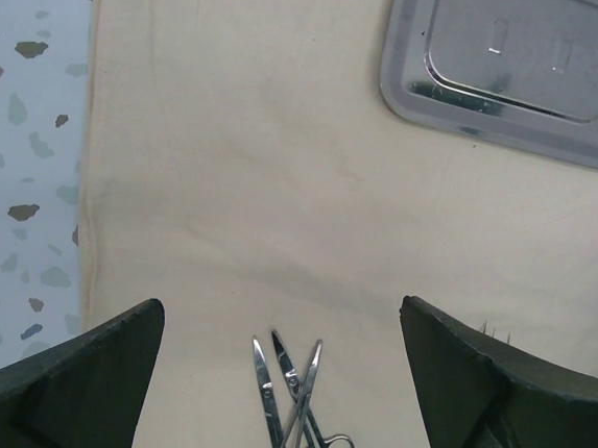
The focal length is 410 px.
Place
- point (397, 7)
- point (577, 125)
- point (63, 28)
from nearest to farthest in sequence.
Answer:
point (63, 28) < point (397, 7) < point (577, 125)

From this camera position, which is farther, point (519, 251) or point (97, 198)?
point (519, 251)

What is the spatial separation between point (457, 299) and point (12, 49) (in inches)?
14.53

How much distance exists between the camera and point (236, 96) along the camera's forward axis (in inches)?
11.36

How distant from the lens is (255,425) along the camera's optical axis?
12.49 inches

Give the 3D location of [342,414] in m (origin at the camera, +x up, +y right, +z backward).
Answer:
(-0.156, 0.036, -0.328)

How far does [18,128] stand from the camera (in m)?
0.27

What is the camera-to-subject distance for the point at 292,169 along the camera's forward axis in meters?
0.30

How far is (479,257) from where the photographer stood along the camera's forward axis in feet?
1.09

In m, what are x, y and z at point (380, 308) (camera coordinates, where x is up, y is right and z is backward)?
(-0.068, 0.065, -0.323)

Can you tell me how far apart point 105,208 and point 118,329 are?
0.19m

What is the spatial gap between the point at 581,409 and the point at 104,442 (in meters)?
0.10

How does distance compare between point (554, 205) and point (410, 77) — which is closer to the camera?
point (410, 77)

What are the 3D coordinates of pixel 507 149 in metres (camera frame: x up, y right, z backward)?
(0.061, 0.170, -0.327)

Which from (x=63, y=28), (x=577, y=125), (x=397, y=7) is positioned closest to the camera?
(x=63, y=28)

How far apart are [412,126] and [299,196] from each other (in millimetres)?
103

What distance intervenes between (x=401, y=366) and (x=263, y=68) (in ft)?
0.84

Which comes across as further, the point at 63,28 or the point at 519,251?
the point at 519,251

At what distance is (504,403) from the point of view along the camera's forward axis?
0.07 meters

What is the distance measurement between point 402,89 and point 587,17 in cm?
17.0

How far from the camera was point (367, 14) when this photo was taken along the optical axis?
298mm

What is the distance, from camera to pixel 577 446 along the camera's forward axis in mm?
55

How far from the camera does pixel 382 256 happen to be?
31.9cm
